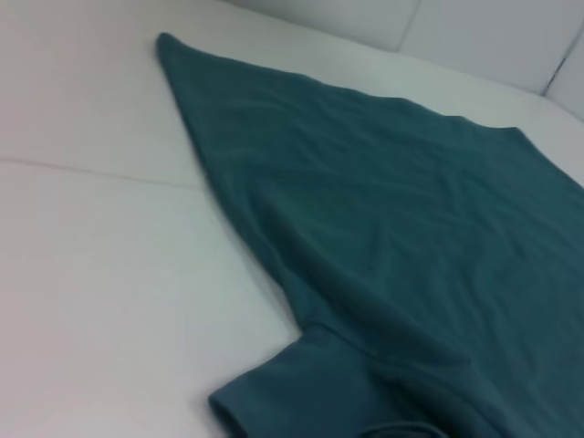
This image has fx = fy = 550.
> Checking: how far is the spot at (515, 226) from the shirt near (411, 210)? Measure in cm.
About 12.0 cm
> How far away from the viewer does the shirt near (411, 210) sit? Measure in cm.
About 47.6 cm
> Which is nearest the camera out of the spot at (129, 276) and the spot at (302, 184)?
The spot at (129, 276)
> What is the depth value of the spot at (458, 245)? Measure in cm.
About 45.2 cm
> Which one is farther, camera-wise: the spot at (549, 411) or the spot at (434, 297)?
The spot at (434, 297)
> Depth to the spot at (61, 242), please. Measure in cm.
About 29.1 cm
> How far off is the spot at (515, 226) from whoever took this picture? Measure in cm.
About 52.7 cm
